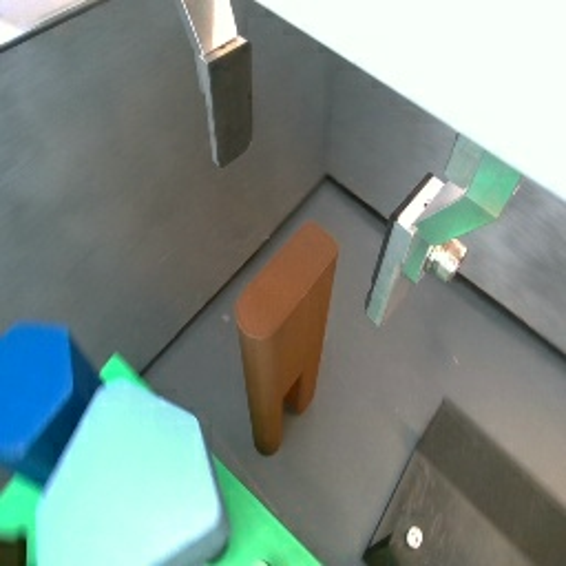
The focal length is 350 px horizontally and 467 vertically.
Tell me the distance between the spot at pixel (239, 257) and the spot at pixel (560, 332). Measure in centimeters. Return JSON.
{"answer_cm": 30.7}
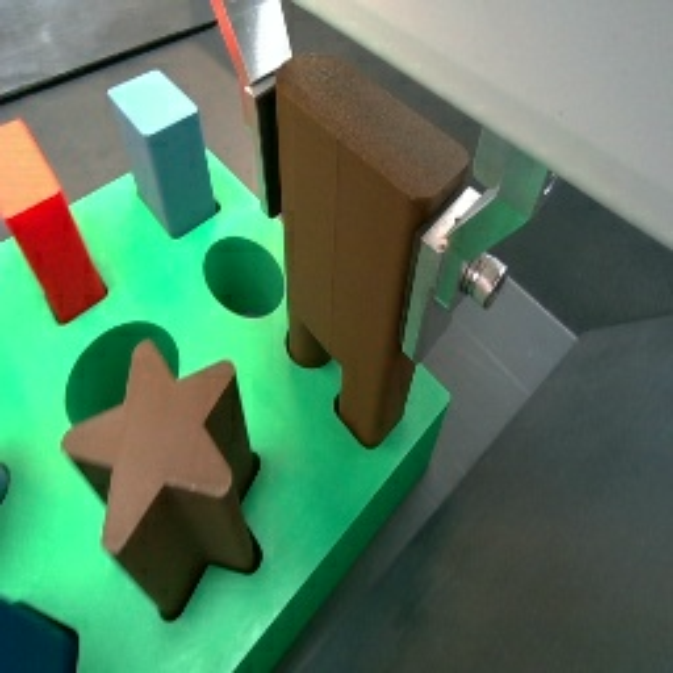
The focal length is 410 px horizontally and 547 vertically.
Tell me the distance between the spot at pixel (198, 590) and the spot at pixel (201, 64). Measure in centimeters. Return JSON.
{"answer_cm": 44.7}
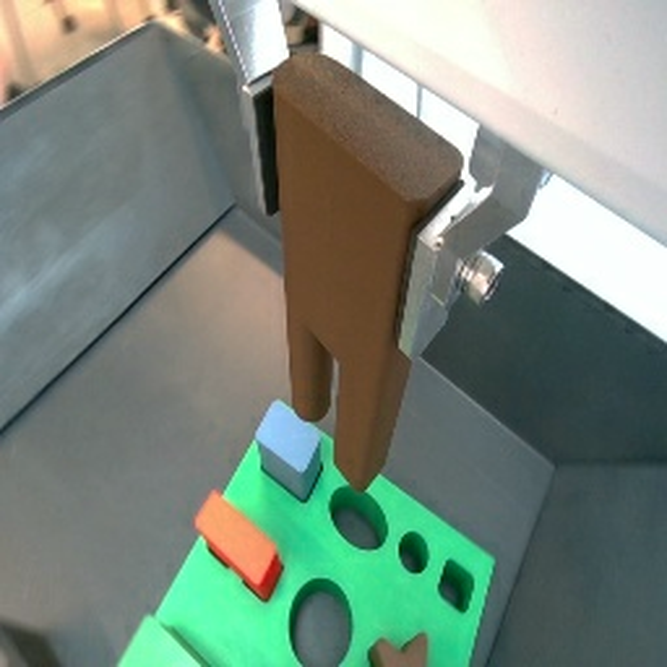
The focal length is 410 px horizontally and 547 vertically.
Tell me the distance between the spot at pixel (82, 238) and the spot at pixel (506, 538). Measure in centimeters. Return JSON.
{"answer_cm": 54.5}
